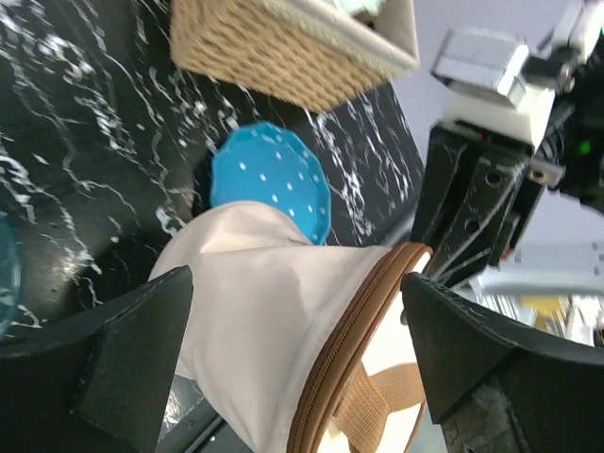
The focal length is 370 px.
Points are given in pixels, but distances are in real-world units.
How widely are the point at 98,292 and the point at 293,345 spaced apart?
26.0cm

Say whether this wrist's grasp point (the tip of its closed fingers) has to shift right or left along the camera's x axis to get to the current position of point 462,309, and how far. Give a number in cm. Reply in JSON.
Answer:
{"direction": "right", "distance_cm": 4.5}

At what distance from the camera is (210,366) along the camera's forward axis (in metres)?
0.201

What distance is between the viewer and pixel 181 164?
423mm

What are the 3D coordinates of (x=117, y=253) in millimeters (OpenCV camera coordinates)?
(-185, 23, 364)

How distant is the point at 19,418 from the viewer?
61mm

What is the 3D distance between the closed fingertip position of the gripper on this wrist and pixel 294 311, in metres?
0.037

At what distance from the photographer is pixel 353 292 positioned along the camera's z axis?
178 mm

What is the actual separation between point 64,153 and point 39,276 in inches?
4.59

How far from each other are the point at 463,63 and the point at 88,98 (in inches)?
13.80

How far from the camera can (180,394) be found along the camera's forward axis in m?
0.387

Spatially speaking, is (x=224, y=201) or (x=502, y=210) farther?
(x=224, y=201)

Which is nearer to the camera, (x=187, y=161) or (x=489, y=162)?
(x=489, y=162)

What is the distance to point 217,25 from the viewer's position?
370mm

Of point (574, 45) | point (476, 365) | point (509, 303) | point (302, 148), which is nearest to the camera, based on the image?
point (476, 365)

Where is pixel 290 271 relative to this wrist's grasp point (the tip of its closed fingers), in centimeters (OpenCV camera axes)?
(-0.5, 0.3, 4.5)

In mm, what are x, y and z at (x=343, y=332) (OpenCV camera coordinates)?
(18, 45, 162)

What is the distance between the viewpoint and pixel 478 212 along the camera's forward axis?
0.716 ft

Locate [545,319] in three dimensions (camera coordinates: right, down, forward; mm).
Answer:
(804, 296, 1206)

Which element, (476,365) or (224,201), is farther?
(224,201)

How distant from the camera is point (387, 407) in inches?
7.29

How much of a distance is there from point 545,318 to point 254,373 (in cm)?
133.1

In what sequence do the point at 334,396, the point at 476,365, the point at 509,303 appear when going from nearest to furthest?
1. the point at 476,365
2. the point at 334,396
3. the point at 509,303

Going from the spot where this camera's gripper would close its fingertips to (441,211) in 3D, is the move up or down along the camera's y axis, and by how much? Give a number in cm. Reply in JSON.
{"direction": "up", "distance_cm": 3.1}

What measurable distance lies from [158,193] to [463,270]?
0.313 m

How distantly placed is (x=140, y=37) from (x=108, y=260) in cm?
25.2

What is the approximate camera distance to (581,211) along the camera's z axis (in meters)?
0.667
